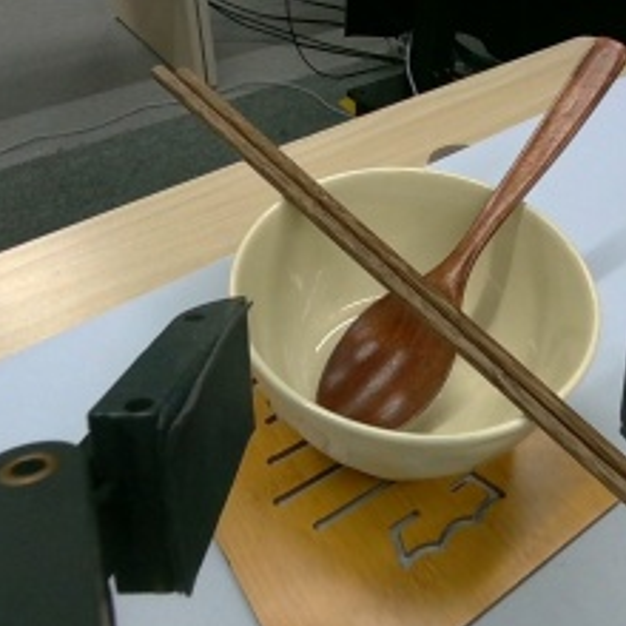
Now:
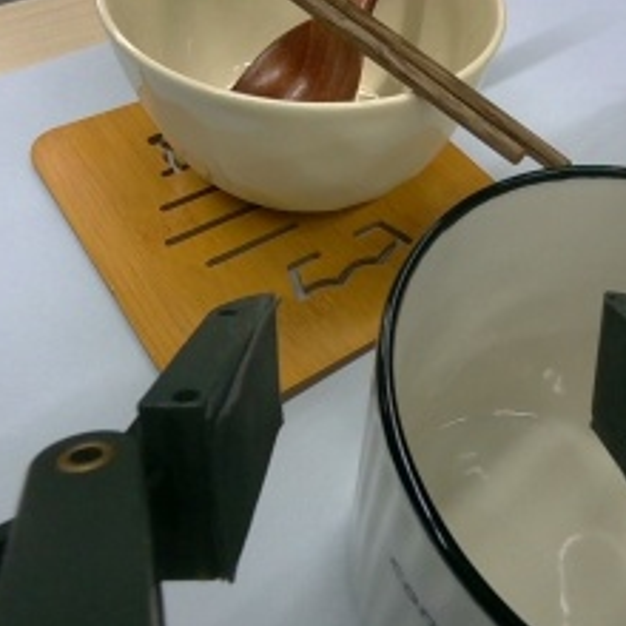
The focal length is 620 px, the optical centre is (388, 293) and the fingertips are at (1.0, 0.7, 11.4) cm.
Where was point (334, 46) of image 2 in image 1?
[426, 326]
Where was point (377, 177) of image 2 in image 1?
[479, 464]
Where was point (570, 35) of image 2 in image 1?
out of view
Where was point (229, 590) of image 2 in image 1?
out of view
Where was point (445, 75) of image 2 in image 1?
[553, 400]
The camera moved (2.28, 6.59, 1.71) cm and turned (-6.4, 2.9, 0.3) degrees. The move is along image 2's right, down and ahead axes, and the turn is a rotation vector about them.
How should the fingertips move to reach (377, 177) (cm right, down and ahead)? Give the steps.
In image 1: (479, 464)
Lens distortion: small
Without the rotation = (479, 464) rotated by (6.4, -2.9, -0.3) degrees = (446, 390)
Shift in y = 390 − 177 = 213 px
Pixels from centre = 390 − 293 = 97 px
Depth = (focal length × move down − pixels from centre × move ahead) ÷ shift = (620 × 6.59 − 97 × 1.71) ÷ 213 = (4085.8 − 165.87) ÷ 213 = 3919.93 ÷ 213 = 18.4 cm
Right of the camera = (x − centre x) × depth ÷ focal length = (377 − 388) × 18.4 ÷ 620 = -0.3 cm
Down from the camera = (y − centre y) × depth ÷ focal length = (177 − 293) × 18.4 ÷ 620 = -3.4 cm
From the fingertips = (right, down, depth) − fingertips = (-0.3, -3.4, 18.4) − (1.0, 0.7, 11.4) = (-1.3, -4.1, 7.0) cm
Between the fingers? no
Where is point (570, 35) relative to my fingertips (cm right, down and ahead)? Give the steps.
In image 1: out of view, so can't triangulate
Depth by eye ≈ 31.8 cm
Right of the camera = (x − centre x) × depth ÷ focal length = (570 − 388) × 31.8 ÷ 620 = 9.3 cm
Down from the camera = (y − centre y) × depth ÷ focal length = (35 − 293) × 31.8 ÷ 620 = -13.2 cm
From the fingertips = (right, down, depth) − fingertips = (9.3, -13.2, 31.8) − (1.0, 0.7, 11.4) = (8.3, -13.9, 20.4) cm
Between the fingers? no
